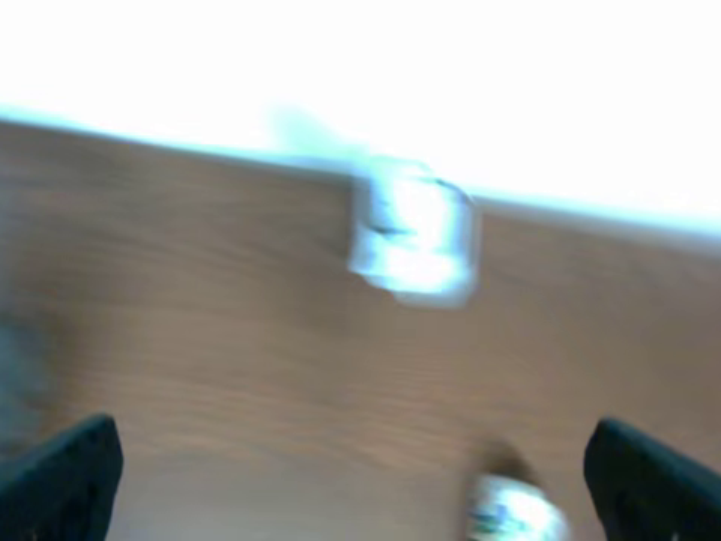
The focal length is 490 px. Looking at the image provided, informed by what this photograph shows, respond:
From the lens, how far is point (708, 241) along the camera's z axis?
26.44 inches

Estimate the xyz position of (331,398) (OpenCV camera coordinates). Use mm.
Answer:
(-30, 129, 491)

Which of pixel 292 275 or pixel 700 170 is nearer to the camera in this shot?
pixel 292 275

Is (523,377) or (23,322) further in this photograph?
(523,377)

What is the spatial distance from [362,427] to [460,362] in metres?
0.13

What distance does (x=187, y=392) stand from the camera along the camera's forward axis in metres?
0.47

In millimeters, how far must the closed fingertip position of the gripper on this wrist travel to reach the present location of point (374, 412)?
414

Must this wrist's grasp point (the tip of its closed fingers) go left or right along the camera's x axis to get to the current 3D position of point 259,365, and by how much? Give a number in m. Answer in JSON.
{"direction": "left", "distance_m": 0.099}

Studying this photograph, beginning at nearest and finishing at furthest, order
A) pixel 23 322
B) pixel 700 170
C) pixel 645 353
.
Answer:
pixel 23 322
pixel 645 353
pixel 700 170

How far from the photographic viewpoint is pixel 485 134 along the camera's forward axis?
574 millimetres

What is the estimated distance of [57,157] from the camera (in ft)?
1.74

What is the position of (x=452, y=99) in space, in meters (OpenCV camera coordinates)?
(0.098, -0.181, 0.520)

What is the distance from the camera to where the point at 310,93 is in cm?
50.9

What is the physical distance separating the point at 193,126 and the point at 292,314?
9.66 inches

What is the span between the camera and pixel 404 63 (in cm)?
47.3

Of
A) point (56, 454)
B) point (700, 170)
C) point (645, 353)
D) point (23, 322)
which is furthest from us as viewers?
point (700, 170)

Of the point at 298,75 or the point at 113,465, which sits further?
the point at 298,75

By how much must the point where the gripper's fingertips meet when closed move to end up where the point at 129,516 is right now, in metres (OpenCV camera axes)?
(-0.198, 0.181, 0.322)

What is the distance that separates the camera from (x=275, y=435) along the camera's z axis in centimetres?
46.8

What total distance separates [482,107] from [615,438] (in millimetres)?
500

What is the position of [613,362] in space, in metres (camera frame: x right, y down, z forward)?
(0.293, 0.107, 0.570)

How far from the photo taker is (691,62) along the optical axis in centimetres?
48.1

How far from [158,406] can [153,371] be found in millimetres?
34

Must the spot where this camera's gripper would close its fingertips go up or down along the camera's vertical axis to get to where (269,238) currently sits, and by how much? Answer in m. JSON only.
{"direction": "up", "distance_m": 0.070}

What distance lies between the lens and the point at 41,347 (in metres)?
0.45

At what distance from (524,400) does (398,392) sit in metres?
0.14

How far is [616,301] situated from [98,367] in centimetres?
58.6
